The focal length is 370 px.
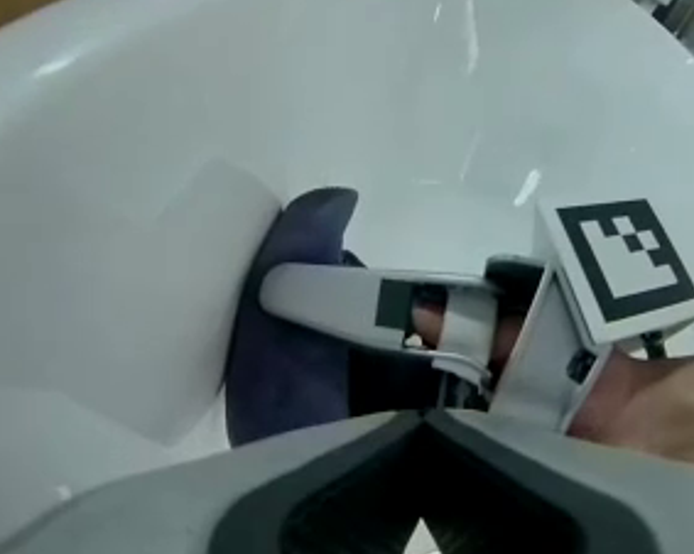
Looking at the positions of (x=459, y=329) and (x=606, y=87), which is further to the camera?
(x=606, y=87)

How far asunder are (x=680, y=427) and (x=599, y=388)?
40mm

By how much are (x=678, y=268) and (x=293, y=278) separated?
6.48 inches

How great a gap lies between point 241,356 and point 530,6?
2.836ft

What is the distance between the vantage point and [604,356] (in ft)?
0.342

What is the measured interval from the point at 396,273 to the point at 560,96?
75.7cm

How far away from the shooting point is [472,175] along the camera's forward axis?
29.58 inches

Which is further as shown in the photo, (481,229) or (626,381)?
(481,229)

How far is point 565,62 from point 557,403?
81.7 centimetres

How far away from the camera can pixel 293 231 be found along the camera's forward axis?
0.194m

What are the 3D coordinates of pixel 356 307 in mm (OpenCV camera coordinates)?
(4, 12, 149)

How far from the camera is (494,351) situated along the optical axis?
136 millimetres

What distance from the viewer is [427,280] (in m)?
0.143

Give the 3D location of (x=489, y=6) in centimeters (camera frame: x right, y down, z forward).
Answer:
(27.5, -56.4, 60.6)

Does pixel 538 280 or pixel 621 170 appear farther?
pixel 621 170

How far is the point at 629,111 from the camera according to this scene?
569 millimetres

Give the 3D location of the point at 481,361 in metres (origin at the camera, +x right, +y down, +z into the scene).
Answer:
(0.051, 0.034, 0.135)

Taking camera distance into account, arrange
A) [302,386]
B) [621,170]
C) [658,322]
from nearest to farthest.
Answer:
[658,322], [302,386], [621,170]

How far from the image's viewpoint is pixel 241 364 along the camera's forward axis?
17.7cm

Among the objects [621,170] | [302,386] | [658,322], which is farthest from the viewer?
[621,170]

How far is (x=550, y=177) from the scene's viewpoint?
68.6cm

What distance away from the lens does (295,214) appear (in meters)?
0.203

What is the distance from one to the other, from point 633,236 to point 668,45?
83.1 cm
